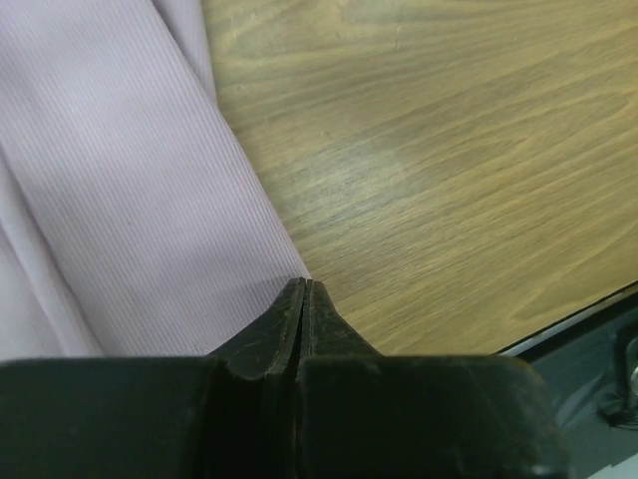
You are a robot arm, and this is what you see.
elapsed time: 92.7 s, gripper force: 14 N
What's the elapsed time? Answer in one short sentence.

The elapsed time is 92.7 s.

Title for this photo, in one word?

Cloth

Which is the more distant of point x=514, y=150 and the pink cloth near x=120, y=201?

I think point x=514, y=150.

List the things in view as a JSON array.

["pale pink ribbed cloth", "wooden surface", "black gripper", "dark object at the lower right"]

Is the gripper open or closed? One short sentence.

The gripper looks closed, with its fingertips together.

